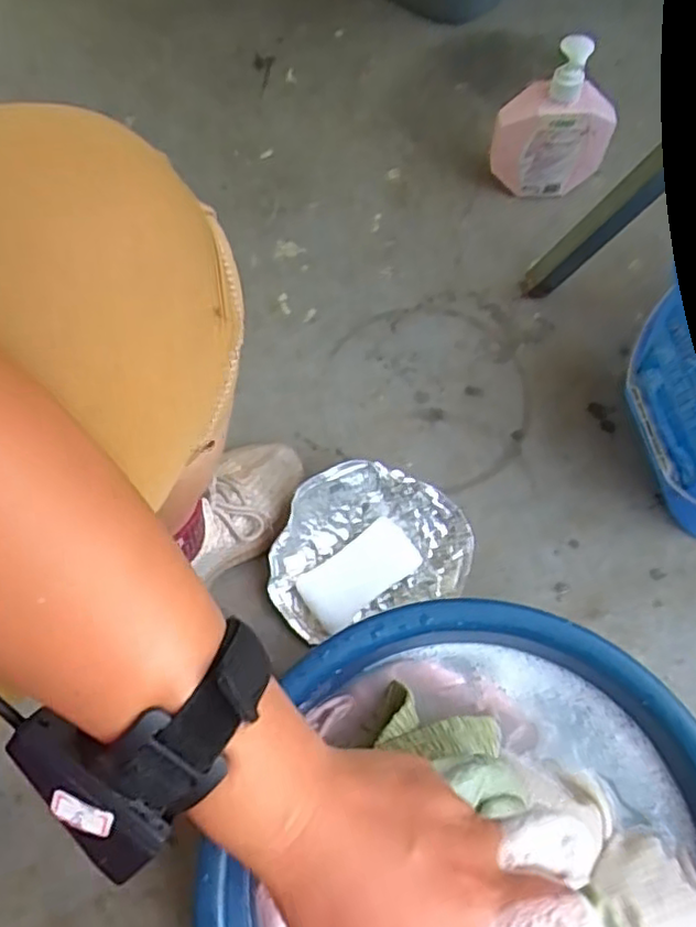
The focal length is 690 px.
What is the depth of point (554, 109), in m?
0.746
